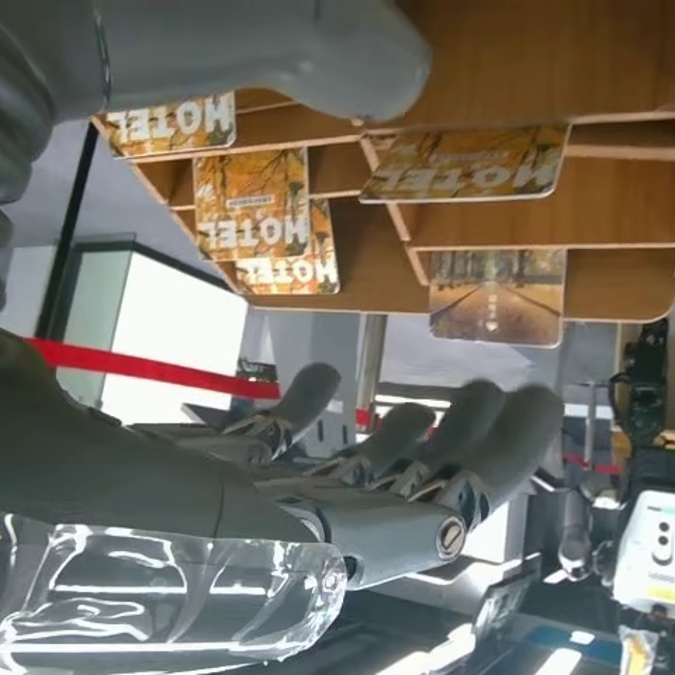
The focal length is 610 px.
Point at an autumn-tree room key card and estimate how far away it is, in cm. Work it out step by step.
Location: (497, 288)
Edges: (431, 298), (563, 298)
Apparent size = 563 − 431 = 132 px
Physical size ≈ 5.2 cm
Distance = focal length × physical size / apparent size = 610 × 5.2 / 132 = 24.0 cm
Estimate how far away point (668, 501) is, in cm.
187.7
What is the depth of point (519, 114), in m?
0.17
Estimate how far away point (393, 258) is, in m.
0.27
